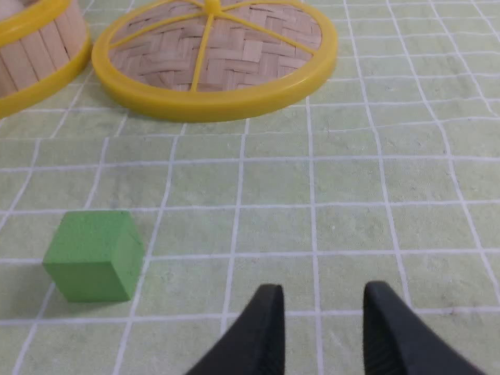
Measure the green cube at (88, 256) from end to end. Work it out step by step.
Real size: about 4.8 cm
Opposite edges: (45, 256), (142, 256)
Size in the image = 142 - 45 = 97 px
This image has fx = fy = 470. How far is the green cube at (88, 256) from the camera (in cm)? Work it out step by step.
Distance from the camera = focal length * real size / size in the image = 470 * 4.8 / 97 = 23.3 cm
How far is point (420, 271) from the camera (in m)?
0.261
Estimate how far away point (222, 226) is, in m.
0.286
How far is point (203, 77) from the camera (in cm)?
37.2
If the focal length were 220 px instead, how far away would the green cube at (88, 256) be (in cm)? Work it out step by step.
Distance from the camera = focal length * real size / size in the image = 220 * 4.8 / 97 = 10.9 cm
